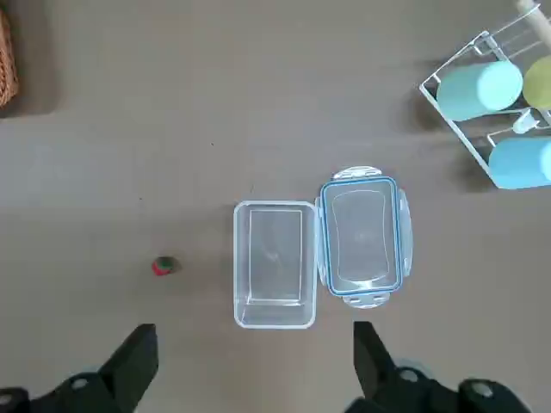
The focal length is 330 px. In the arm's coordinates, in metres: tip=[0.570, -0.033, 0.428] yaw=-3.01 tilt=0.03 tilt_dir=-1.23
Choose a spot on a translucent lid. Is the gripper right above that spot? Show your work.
Translucent lid: at (360, 206)
Where the gripper would land: (274, 218)
Offset right in the image ≈ 0.148 m
Offset up in the image ≈ 0.021 m
Image right, in the arm's axes = (cos(yaw), sin(yaw)) = (cos(-3.01), sin(-3.01)) = (-0.991, -0.131)
Image up, in the arm's axes = (-sin(yaw), cos(yaw)) = (0.131, -0.991)
Move = offset right × image right + offset up × image up = 0.148 × (-0.991, -0.131) + 0.021 × (0.131, -0.991) = (-0.144, -0.040) m
Goal = tip + move = (0.570, -0.033) + (-0.144, -0.040) = (0.426, -0.073) m
Distance to move = √((-0.144)² + (-0.040)²) = 0.149 m
Lined up (within 0.02 m)? 0.149 ≥ 0.02, so no
